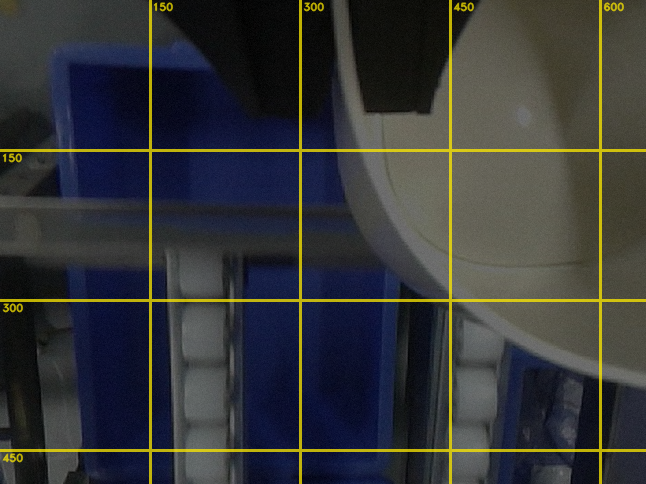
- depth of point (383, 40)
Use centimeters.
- I'd say 9.2 cm.
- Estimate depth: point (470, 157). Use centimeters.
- That's 17.2 cm.
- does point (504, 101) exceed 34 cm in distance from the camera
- no
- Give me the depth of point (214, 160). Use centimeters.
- I'd say 80.0 cm.
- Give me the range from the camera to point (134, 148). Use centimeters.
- Close to 78.2 cm.
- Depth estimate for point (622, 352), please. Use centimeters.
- Approximately 13.2 cm.
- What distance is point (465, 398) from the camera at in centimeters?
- Roughly 39.3 cm.
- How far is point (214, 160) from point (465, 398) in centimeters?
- 49.5 cm
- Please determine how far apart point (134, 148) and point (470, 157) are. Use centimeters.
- The distance is about 66.5 cm.
